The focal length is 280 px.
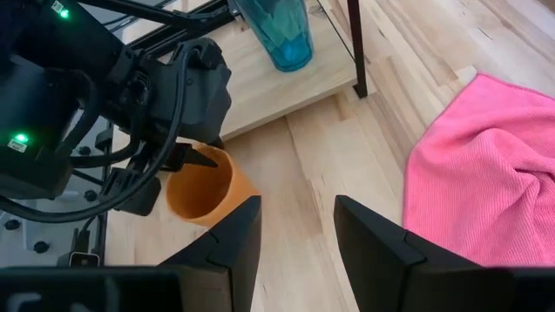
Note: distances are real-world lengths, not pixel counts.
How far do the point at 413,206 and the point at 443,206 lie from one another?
0.030m

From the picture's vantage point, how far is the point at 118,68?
204 mm

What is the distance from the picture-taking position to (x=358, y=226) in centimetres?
8.3

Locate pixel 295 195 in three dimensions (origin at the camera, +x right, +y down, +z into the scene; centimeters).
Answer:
(2.4, 5.2, 37.0)

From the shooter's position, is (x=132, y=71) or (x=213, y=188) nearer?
(x=132, y=71)

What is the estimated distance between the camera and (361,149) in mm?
370

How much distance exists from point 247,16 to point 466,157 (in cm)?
29.4

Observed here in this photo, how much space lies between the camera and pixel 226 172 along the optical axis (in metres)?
0.347

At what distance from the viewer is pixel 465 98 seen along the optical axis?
35.0cm

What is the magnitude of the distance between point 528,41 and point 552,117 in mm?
129

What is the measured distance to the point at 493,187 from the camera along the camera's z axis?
27.2 centimetres

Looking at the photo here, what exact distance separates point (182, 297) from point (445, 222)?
0.325 meters

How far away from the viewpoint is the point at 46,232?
1.666m

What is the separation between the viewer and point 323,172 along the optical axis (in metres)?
0.371

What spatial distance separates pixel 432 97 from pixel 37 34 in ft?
1.317

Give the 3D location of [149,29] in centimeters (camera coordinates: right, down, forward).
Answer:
(-31.0, -30.7, 67.9)

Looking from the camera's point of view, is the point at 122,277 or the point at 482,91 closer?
the point at 122,277

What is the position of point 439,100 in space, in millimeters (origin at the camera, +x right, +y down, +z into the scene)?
(210, -72, 364)

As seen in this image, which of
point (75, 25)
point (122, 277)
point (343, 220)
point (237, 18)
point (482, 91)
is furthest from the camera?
point (237, 18)

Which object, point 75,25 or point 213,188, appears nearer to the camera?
point 75,25

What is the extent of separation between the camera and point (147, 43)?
0.633 meters

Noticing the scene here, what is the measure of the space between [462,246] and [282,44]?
0.306 metres

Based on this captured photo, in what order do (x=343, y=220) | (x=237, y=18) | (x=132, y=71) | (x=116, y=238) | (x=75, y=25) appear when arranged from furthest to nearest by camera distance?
(x=237, y=18), (x=116, y=238), (x=132, y=71), (x=75, y=25), (x=343, y=220)
